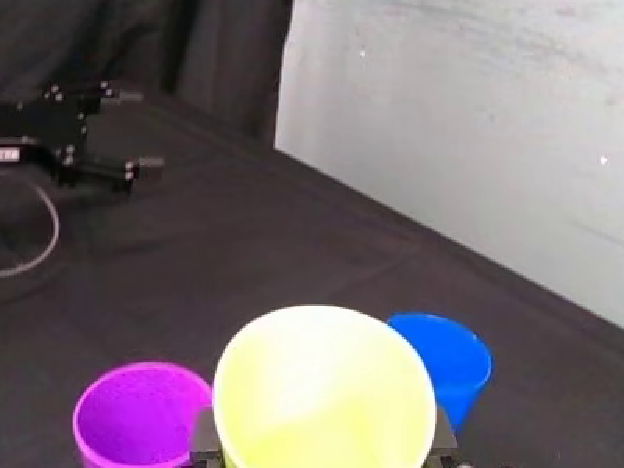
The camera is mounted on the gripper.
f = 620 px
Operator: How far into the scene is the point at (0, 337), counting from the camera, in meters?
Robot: Close to 0.413 meters.
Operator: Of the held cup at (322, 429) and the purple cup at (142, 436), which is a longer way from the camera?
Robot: That would be the purple cup.
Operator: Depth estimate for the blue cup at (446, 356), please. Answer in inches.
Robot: Close to 14.3 inches.
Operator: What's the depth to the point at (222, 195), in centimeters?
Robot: That's 63.9 centimeters.
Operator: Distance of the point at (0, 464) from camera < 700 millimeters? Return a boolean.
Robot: True
